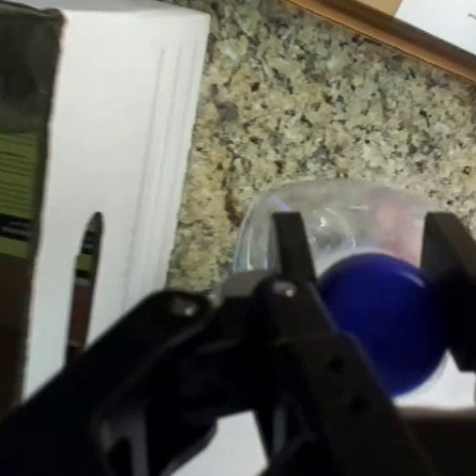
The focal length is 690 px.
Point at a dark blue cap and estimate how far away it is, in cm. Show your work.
Location: (376, 293)
Endpoints: (347, 259), (434, 371)
Size in pixels = sqrt((434 - 347)^2 + (371 - 259)^2) = 142 px
True size ≈ 3.0 cm
Depth = focal length * true size / size in pixels = 690 * 3.0 / 142 = 14.6 cm
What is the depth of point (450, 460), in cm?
8.8
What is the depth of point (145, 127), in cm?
41.5
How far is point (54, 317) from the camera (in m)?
0.341
